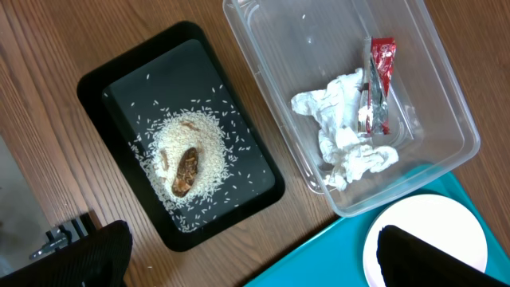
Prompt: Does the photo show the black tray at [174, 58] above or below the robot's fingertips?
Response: Above

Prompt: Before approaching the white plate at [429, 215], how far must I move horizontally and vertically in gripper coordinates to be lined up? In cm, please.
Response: 26.6 cm right; 19.9 cm down

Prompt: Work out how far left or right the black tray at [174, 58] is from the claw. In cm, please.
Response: 11.7 cm left

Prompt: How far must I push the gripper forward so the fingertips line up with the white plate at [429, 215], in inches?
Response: Approximately 9.2 in

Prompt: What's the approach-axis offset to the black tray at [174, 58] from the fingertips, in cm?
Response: Approximately 31.3 cm

